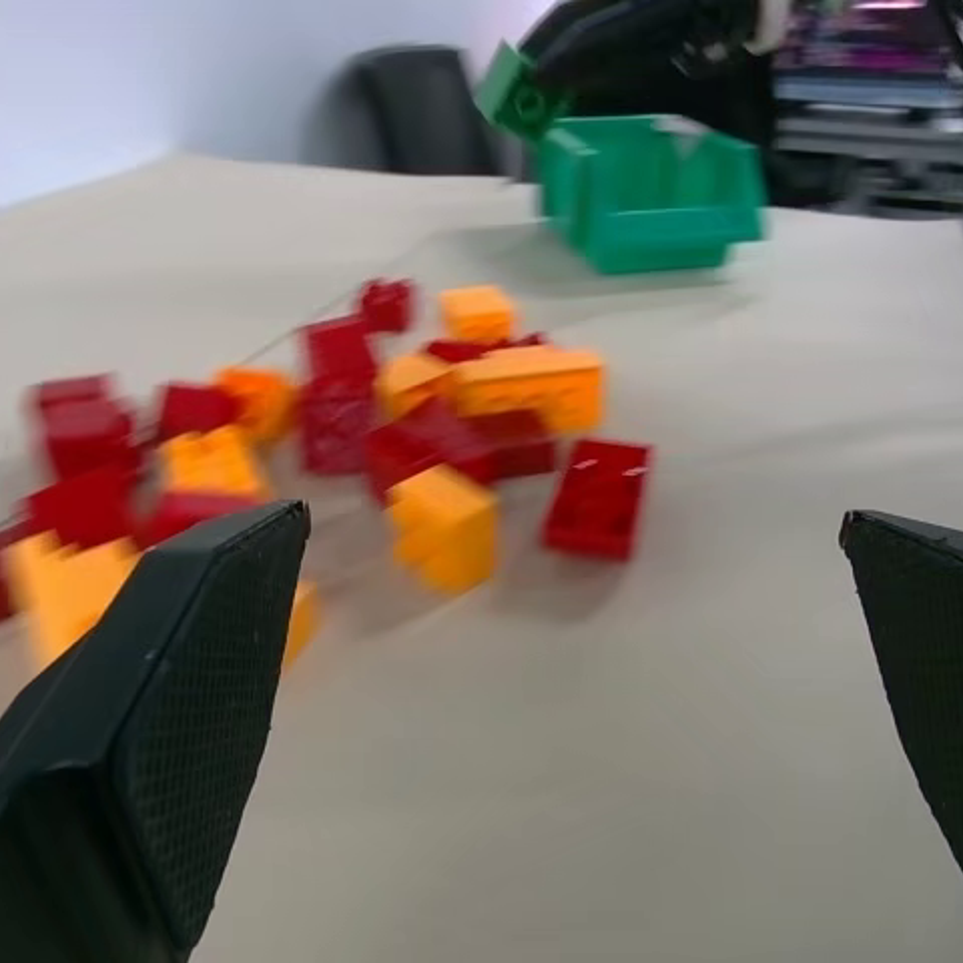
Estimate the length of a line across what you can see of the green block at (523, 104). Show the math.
True span ≈ 3.6 cm
Endpoints: (487, 70), (547, 127)
Apparent span = √((547 - 487)² + (127 - 70)²) = 83 px
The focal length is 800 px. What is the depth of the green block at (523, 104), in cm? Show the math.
Distance from the camera = focal length · true span / apparent span = 800 · 3.6 / 83 = 34.7 cm
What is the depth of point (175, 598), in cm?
6.8
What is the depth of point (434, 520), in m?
0.250
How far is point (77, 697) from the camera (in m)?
0.060
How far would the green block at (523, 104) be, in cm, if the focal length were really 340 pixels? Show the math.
Distance from the camera = focal length · true span / apparent span = 340 · 3.6 / 83 = 14.7 cm
